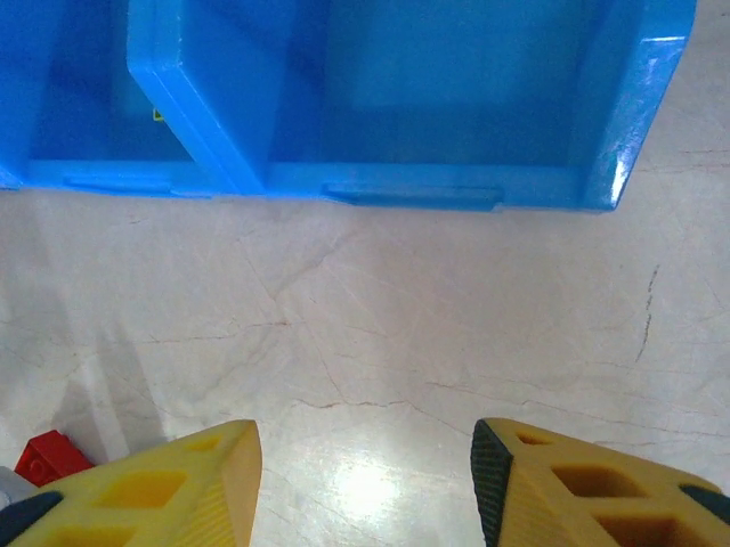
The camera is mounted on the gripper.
Q: left or right: gripper position relative to the small red brick near (x=46, y=456) in the image?
A: right
Q: Going from the tray near (x=376, y=103) to the small red brick near (x=46, y=456), what are the camera-frame left/right, up/down and forward/back distances? Report lengths in millimeters.
A: left by 222 mm, down by 214 mm, forward by 65 mm
